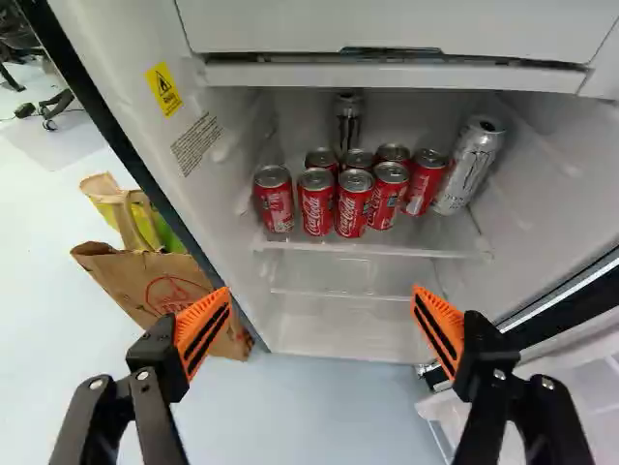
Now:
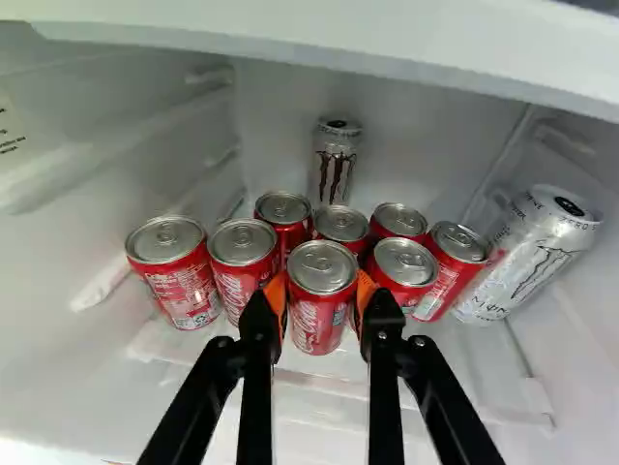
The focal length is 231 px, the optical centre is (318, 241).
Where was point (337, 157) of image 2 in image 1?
[349, 118]
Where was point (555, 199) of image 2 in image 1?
[480, 123]
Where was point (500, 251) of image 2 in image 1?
[453, 160]
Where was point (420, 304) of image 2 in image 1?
[409, 202]
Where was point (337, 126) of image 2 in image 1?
[346, 97]
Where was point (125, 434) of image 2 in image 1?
[254, 293]
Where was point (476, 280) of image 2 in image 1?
[443, 182]
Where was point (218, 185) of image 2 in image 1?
[272, 149]
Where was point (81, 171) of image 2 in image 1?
[235, 144]
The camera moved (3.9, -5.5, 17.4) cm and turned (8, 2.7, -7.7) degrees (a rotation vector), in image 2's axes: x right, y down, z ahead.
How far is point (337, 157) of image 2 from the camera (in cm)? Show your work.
In image 1: (349, 118)
Lens distortion: small
Corrected for the turn = (349, 118) rotated by (-8, -2.7, 7.7) degrees = (350, 161)
Disparity in x = 350 - 337 = 13 px
Pixels from centre = 350 - 318 = 32 px
Depth = (focal length * move right - pixels from centre * move ahead) / disparity = (231 * 3.9 - 32 * 17.4) / 13 = (900.9 - 556.8) / 13 = 344.1 / 13 = 26.5 cm
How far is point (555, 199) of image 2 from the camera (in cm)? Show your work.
In image 1: (480, 123)
Lens distortion: small
Corrected for the turn = (480, 123) rotated by (-8, -2.7, 7.7) degrees = (468, 184)
Disparity in x = 468 - 555 = -87 px
Pixels from centre = 468 - 318 = 150 px
Depth = (focal length * move right - pixels from centre * move ahead) / disparity = (231 * 3.9 - 150 * 17.4) / (-87) = (900.9 - 2610) / (-87) = -1709.1 / (-87) = 19.6 cm
